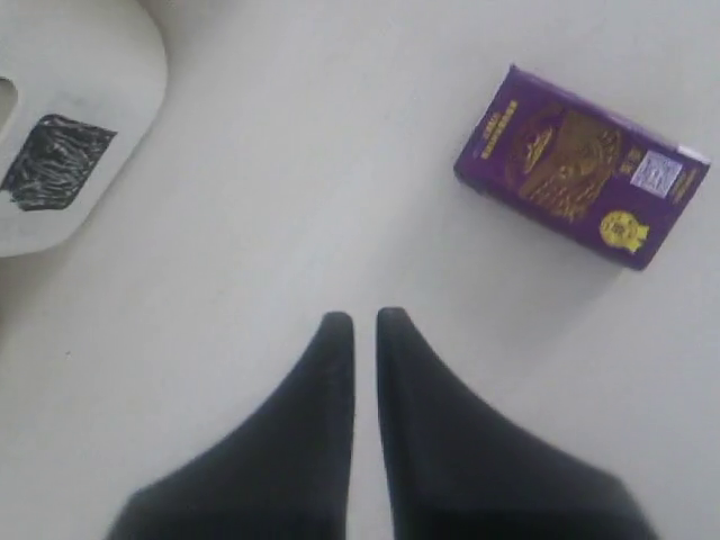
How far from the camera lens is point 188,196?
0.995 ft

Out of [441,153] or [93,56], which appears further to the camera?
[441,153]

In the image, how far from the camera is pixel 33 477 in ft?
0.257

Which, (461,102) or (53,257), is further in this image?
(53,257)

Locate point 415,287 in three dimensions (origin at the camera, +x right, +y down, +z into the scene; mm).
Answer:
(28, 21, 270)

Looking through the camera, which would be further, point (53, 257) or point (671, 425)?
point (53, 257)

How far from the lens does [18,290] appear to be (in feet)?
1.079

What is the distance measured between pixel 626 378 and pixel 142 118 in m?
0.268

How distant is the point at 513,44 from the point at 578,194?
88 millimetres

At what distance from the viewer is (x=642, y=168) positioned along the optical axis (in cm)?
21.2

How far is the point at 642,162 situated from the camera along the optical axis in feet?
0.696

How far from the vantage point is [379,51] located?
0.915 feet

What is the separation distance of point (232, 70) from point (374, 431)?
0.662 ft

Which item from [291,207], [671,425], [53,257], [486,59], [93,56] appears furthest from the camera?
[53,257]

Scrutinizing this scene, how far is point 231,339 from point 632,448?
0.756ft

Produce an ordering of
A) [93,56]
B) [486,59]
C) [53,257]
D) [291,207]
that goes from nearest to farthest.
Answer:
[93,56]
[486,59]
[291,207]
[53,257]

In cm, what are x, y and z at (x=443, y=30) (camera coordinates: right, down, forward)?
(4.2, -10.4, 27.1)

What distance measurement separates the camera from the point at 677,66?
9.65 inches

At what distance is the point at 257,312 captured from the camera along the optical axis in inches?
11.44

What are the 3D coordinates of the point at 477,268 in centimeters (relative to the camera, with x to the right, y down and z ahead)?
(5.7, 1.1, 26.3)

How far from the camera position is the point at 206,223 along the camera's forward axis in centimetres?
30.0

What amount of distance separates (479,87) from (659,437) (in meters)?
0.209

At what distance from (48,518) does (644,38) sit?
27.4 cm
